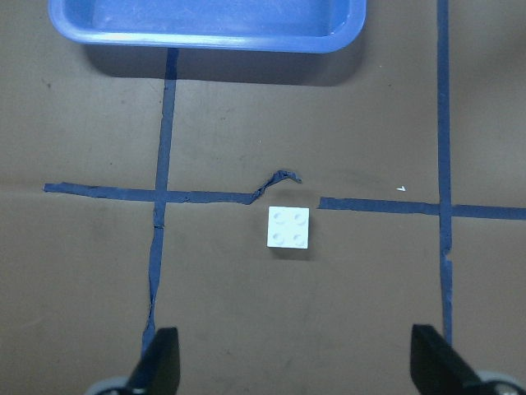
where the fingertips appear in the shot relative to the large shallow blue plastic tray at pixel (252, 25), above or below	below
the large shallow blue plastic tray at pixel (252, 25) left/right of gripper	left
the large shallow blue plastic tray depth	33.9 centimeters
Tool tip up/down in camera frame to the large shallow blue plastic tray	up
